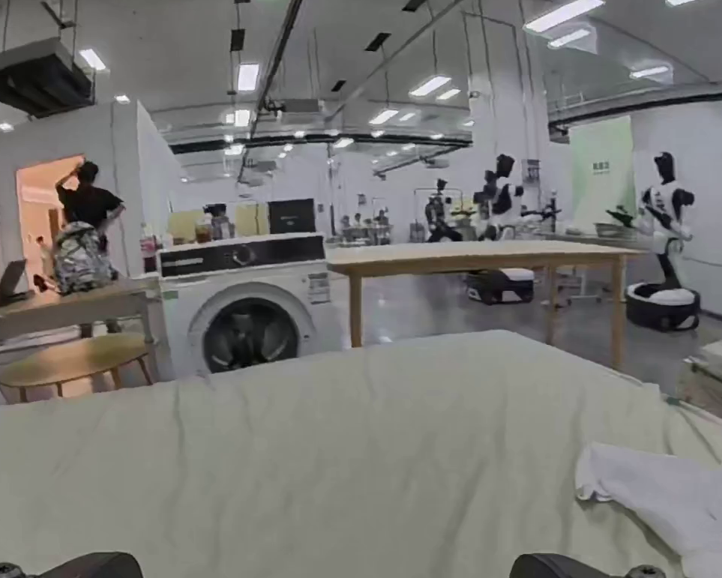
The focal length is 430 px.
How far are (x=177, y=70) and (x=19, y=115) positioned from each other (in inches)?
133.70

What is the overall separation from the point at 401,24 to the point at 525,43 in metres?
2.915

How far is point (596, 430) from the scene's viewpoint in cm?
56.0

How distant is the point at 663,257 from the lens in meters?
3.322

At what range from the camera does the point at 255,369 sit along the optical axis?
90.7cm

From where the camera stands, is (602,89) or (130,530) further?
(602,89)

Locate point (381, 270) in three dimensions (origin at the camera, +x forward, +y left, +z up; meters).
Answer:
(1.585, -0.075, 0.071)

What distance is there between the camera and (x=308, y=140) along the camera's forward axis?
26.308ft

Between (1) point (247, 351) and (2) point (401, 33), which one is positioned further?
(2) point (401, 33)

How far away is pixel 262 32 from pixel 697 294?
8219 millimetres

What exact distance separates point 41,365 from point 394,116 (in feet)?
26.696

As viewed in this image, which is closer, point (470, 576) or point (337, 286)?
point (470, 576)

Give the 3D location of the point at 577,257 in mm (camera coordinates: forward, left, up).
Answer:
(1874, -1023, 178)

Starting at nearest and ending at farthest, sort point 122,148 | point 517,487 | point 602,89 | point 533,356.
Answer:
point 517,487 < point 533,356 < point 122,148 < point 602,89

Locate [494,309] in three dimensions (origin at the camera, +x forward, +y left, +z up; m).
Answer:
(4.390, -1.412, -0.184)

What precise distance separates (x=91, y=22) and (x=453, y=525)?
8.322 meters

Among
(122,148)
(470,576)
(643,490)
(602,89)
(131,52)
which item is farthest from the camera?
(602,89)

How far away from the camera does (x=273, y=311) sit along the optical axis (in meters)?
1.527

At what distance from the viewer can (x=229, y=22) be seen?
6866mm

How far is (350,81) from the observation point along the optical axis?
28.359ft

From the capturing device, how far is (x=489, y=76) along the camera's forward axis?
6.214m

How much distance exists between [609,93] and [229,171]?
818.3 cm

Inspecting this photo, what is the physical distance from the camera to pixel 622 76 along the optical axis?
7370 millimetres
